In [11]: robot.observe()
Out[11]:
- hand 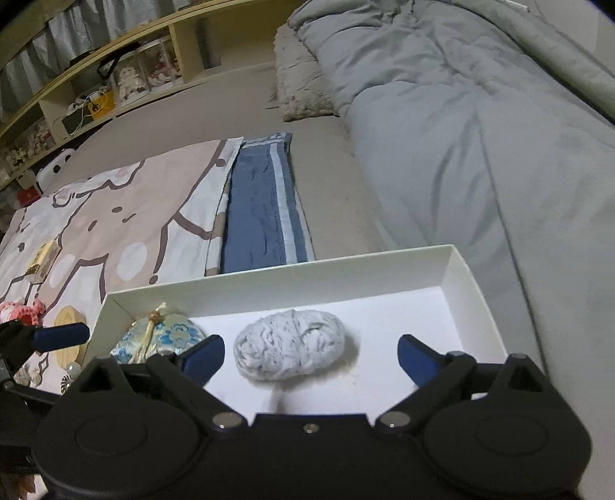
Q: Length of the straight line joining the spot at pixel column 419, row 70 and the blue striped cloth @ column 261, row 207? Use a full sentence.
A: The blue striped cloth @ column 261, row 207 lies at a distance from the spot at pixel column 419, row 70 of about 30.8 centimeters.
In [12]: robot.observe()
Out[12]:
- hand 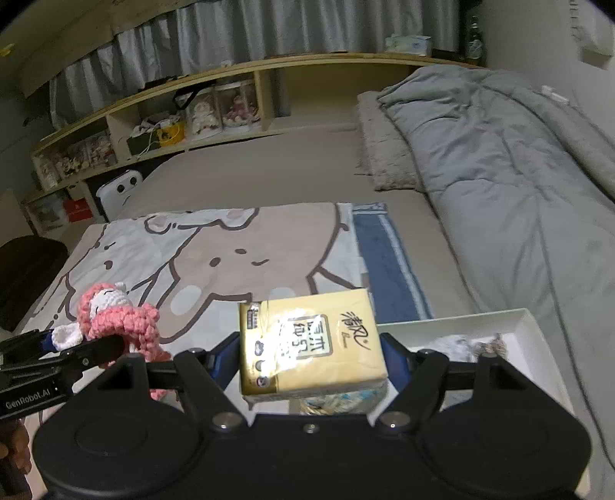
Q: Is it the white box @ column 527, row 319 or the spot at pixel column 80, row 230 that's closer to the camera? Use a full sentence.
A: Out of the white box @ column 527, row 319 and the spot at pixel column 80, row 230, closest to the camera is the white box @ column 527, row 319.
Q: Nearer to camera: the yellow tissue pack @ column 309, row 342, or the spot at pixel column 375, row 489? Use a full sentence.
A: Between the yellow tissue pack @ column 309, row 342 and the spot at pixel column 375, row 489, the one that comes first in depth is the spot at pixel column 375, row 489.
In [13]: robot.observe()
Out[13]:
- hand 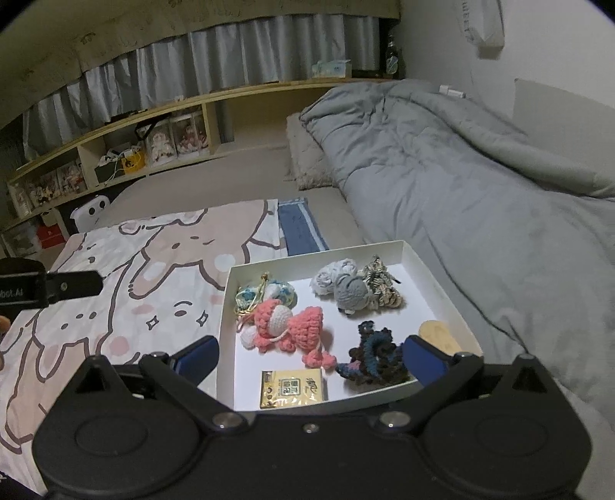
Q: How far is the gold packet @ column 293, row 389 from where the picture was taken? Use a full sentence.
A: From the look of it, the gold packet @ column 293, row 389 is 30.4 centimeters from the camera.
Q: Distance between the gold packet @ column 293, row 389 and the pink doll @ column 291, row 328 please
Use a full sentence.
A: From the gold packet @ column 293, row 389 to the pink doll @ column 291, row 328 it is 8.6 centimeters.
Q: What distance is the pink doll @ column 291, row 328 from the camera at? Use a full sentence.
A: From where the picture was taken, the pink doll @ column 291, row 328 is about 36.7 centimeters away.
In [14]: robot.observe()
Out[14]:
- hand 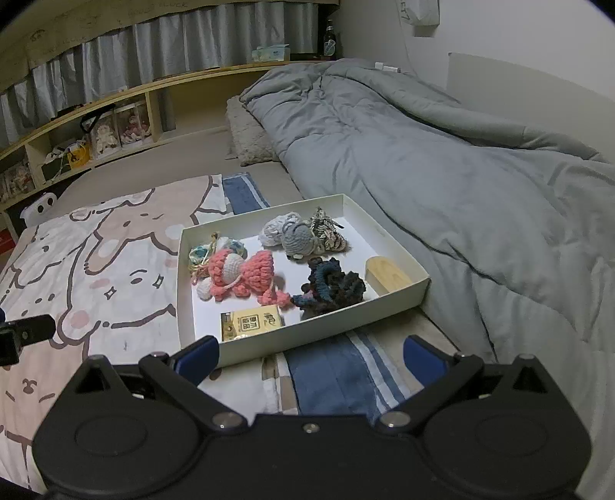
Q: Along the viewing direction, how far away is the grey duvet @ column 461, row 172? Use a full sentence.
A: From the look of it, the grey duvet @ column 461, row 172 is 41.1 centimeters from the camera.
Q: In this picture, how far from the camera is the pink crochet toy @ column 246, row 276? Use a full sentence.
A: The camera is separated from the pink crochet toy @ column 246, row 276 by 38.0 centimeters.
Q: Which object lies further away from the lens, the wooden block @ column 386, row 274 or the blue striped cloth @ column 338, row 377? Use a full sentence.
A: Comparing how far the wooden block @ column 386, row 274 and the blue striped cloth @ column 338, row 377 are from the camera, the farther is the wooden block.
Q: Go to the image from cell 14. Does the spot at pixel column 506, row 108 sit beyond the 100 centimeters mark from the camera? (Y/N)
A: N
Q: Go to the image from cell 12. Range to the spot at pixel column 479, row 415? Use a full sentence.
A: The camera sees the spot at pixel column 479, row 415 at a depth of 5.1 centimeters.
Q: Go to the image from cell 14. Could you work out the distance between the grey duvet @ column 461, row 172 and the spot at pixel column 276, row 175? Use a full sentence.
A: A string stretched from the grey duvet @ column 461, row 172 to the spot at pixel column 276, row 175 would measure 53.6 centimeters.
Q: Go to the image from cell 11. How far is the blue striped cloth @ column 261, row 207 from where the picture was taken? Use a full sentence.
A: The blue striped cloth @ column 261, row 207 sits 33.0 centimeters from the camera.
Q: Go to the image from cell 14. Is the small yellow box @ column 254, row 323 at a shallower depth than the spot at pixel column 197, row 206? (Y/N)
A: Y
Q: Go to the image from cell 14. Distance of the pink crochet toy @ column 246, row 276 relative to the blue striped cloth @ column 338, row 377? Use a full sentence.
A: Taking depth into account, the blue striped cloth @ column 338, row 377 and the pink crochet toy @ column 246, row 276 are 18.1 centimeters apart.
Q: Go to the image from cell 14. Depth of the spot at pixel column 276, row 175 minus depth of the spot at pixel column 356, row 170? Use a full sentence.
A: Behind the spot at pixel column 356, row 170, at a greater camera distance, sits the spot at pixel column 276, row 175, by 25.3 centimeters.
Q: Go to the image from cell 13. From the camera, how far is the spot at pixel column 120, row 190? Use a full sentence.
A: From the lens, the spot at pixel column 120, row 190 is about 114.5 centimeters away.
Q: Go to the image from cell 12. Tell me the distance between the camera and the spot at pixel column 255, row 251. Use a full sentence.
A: The z-distance from the camera to the spot at pixel column 255, row 251 is 50.9 centimeters.
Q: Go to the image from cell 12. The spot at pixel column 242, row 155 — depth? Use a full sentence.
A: The z-distance from the camera to the spot at pixel column 242, row 155 is 88.1 centimeters.
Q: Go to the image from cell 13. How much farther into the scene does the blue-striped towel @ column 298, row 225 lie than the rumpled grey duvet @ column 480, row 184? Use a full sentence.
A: Compared with the rumpled grey duvet @ column 480, row 184, the blue-striped towel @ column 298, row 225 is farther from the lens by 19.5 centimeters.
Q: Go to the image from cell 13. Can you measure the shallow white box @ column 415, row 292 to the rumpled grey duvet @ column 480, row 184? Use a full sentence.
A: As the crow flies, the shallow white box @ column 415, row 292 to the rumpled grey duvet @ column 480, row 184 is 24.3 centimeters.
